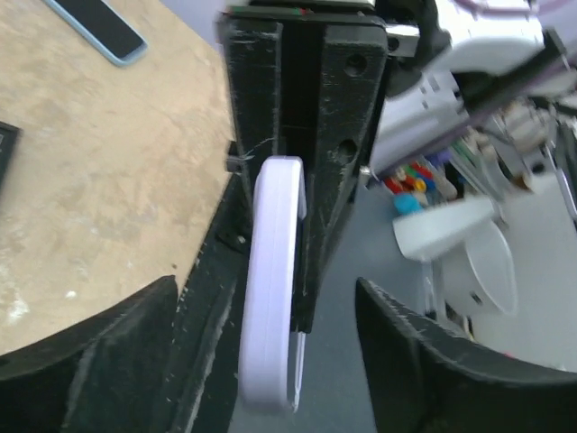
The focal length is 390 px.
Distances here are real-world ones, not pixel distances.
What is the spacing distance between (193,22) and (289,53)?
0.65 metres

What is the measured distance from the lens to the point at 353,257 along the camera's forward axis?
73.5cm

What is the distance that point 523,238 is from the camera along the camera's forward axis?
268.4 cm

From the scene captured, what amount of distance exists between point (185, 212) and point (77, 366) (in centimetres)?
47.1

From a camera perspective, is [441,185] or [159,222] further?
[441,185]

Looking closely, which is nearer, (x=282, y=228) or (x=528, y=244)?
(x=282, y=228)

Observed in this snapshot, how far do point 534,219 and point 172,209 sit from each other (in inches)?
114.01

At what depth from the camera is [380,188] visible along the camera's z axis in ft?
3.00

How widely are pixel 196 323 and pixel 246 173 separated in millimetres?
353

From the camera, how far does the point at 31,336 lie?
13.99 inches

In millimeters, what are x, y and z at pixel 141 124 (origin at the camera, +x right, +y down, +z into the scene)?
(-206, -129, 540)

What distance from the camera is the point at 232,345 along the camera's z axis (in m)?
0.48

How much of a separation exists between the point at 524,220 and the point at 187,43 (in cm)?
281.4

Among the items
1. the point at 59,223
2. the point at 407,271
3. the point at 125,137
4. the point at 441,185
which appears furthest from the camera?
the point at 441,185

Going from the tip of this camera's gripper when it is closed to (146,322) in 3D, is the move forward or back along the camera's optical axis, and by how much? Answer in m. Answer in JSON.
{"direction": "back", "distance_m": 0.041}

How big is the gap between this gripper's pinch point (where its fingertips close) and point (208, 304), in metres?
0.36

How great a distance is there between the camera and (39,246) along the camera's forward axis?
391 millimetres

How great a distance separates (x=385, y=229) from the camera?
854 millimetres

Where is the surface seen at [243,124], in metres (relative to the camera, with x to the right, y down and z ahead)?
(-0.018, -0.037, 0.155)

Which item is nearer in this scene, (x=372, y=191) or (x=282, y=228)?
(x=282, y=228)

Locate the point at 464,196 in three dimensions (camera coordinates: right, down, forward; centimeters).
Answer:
(60.4, -6.9, 132.6)

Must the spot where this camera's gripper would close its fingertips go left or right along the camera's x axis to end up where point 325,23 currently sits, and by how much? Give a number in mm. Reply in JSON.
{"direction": "right", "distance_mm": 22}

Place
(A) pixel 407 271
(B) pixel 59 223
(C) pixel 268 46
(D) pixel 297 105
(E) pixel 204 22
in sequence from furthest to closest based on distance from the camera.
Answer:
(A) pixel 407 271, (E) pixel 204 22, (B) pixel 59 223, (D) pixel 297 105, (C) pixel 268 46

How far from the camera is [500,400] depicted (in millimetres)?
47

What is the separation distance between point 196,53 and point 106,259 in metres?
0.42

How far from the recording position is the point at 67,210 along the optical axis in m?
0.42

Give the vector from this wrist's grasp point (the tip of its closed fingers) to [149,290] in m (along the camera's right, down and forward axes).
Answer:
(-0.035, -0.002, -0.026)
